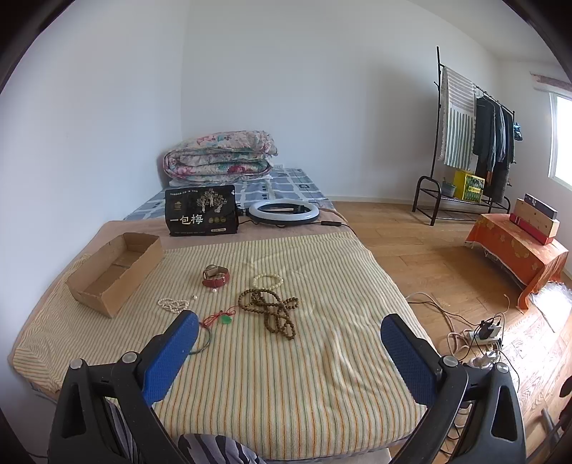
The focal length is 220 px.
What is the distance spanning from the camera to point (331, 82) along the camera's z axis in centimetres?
143.2

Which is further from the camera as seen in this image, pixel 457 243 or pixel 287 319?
pixel 457 243

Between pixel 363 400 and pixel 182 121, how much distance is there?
2024 millimetres

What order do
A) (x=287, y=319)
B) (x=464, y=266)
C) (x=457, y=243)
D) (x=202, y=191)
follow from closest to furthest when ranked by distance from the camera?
(x=287, y=319) → (x=202, y=191) → (x=464, y=266) → (x=457, y=243)

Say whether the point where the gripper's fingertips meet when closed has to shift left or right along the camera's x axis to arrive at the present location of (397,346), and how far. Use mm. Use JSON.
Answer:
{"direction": "right", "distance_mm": 48}

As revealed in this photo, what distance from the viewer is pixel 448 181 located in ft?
5.610

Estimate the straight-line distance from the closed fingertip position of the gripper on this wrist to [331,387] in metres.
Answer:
0.215

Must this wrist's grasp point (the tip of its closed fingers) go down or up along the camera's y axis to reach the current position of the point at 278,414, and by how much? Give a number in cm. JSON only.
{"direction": "down", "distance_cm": 17.7}

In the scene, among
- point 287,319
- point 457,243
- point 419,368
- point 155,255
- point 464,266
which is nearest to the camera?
point 419,368

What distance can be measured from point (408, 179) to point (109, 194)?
239.0 centimetres

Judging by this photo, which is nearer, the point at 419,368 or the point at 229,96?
the point at 419,368

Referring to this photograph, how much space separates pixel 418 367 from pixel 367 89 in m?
2.112

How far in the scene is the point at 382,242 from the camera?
52.14 inches

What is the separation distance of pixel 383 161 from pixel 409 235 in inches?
32.61

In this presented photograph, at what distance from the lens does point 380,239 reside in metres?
1.355

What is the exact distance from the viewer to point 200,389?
24.5 centimetres

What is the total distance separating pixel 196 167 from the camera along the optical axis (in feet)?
4.097

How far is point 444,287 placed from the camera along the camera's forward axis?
91.3cm

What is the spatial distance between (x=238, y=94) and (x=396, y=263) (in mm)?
1683

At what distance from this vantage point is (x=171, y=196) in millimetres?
612

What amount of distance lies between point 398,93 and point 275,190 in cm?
160.8

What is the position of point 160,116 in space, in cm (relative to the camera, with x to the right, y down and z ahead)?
(-85.1, -88.2, 109.6)

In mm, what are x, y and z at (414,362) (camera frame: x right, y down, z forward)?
(50, 45, 68)

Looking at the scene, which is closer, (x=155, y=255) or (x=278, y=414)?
(x=278, y=414)

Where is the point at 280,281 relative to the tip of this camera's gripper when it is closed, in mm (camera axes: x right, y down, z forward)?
(-16, 34, 328)

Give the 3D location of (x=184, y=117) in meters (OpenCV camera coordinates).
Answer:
(-0.864, -1.093, 1.451)

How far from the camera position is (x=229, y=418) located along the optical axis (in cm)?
21.3
